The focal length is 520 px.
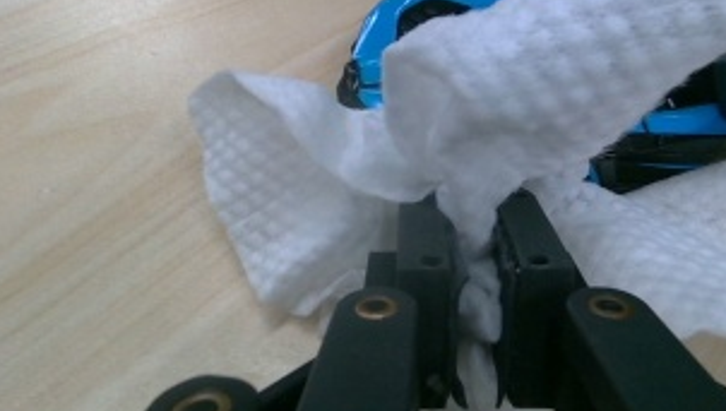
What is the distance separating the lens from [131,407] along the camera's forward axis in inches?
3.84

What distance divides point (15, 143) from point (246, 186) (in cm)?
6.6

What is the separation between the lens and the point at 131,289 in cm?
10.9

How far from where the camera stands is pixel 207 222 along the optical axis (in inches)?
4.61

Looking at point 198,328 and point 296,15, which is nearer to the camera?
point 198,328

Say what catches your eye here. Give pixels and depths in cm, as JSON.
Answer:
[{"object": "white wet wipe", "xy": [575, 58], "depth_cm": 6.4}]

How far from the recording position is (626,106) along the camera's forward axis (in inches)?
2.65

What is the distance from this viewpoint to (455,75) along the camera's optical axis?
0.068 metres

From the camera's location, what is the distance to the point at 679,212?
0.316ft

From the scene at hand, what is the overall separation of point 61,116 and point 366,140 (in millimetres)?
83

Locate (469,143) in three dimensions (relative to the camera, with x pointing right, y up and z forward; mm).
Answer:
(16, 9, 76)

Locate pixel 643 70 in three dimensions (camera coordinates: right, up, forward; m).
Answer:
(0.037, 0.018, 0.064)

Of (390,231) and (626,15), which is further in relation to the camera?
(390,231)

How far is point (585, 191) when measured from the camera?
93 mm

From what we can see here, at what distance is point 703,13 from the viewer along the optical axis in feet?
0.196

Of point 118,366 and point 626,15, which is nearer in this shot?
point 626,15

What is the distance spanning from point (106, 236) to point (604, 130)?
0.324 feet
